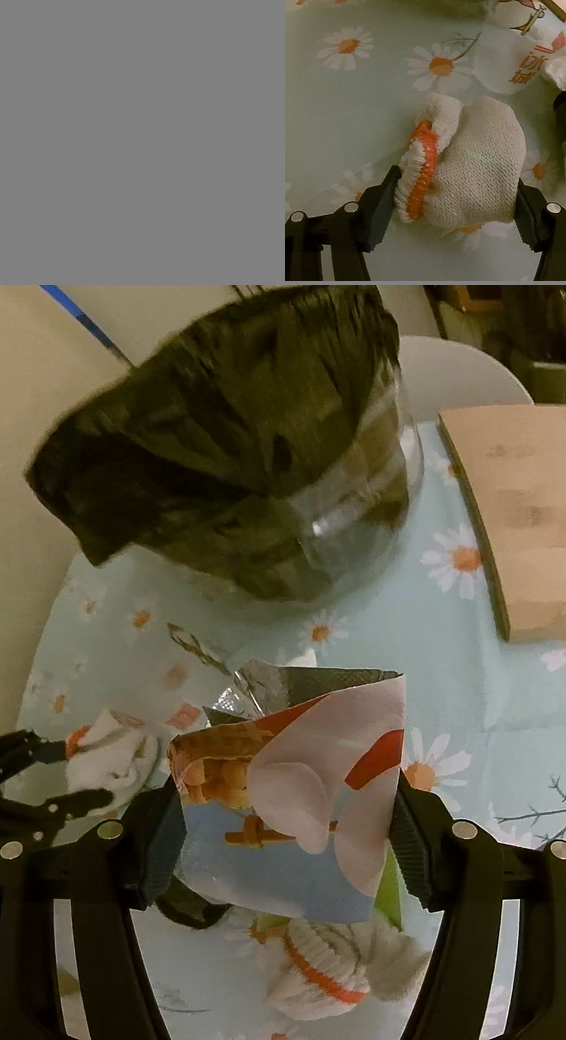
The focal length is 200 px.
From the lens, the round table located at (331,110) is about 6.0 in away.
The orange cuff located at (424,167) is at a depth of 3.8 in.
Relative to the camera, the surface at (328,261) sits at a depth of 4.6 in.
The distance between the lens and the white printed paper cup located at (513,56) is 7.2 in.
